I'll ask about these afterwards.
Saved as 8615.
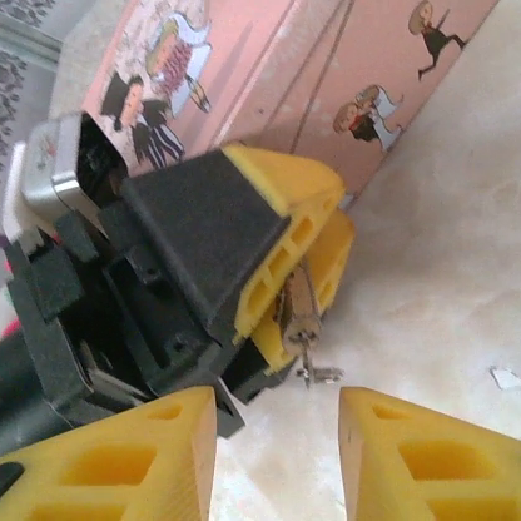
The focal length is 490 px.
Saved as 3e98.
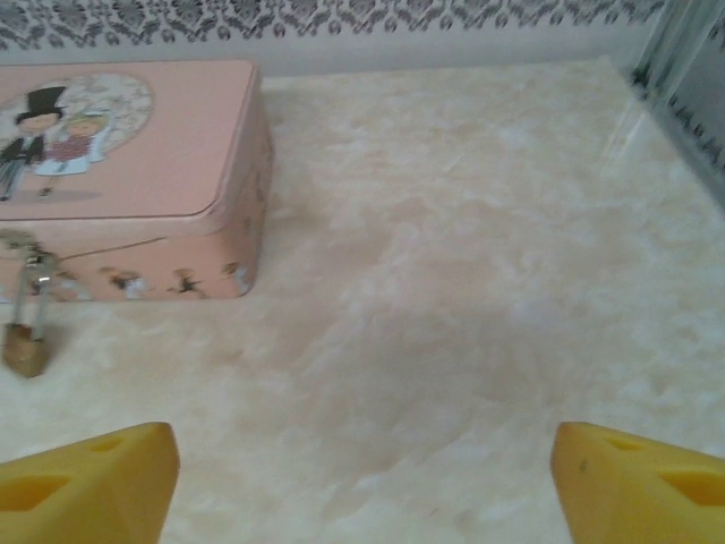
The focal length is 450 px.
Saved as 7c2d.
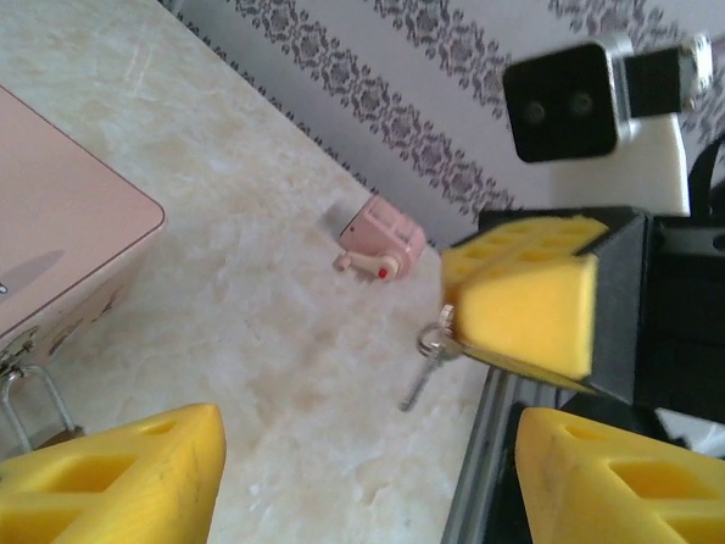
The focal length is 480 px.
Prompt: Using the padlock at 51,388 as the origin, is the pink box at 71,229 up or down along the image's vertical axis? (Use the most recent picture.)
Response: up

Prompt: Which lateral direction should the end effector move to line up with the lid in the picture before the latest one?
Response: left

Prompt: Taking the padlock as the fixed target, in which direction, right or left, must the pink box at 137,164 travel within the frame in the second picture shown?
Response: left

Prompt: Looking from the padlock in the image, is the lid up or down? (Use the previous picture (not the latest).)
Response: up

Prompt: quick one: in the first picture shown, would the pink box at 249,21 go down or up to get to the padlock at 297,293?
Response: down

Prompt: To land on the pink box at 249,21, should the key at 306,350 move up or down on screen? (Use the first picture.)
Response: up

